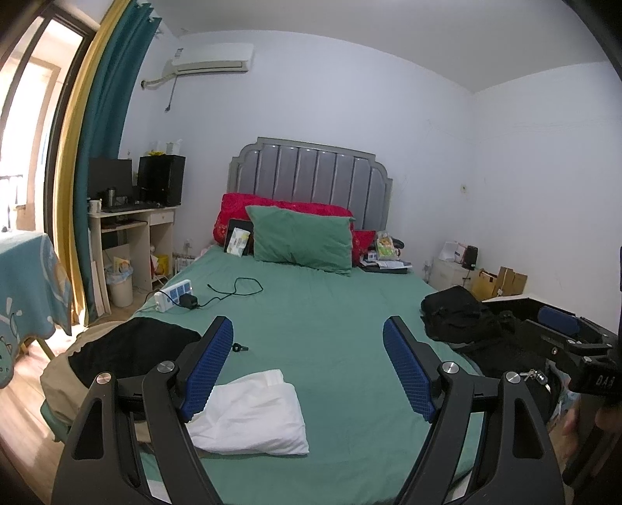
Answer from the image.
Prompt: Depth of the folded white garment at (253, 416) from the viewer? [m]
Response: 0.37

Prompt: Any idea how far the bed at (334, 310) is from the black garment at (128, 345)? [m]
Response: 0.76

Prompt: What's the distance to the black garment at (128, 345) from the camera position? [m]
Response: 0.41

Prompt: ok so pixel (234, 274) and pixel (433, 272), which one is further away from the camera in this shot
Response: pixel (433, 272)

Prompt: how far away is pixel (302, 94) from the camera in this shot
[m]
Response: 1.84

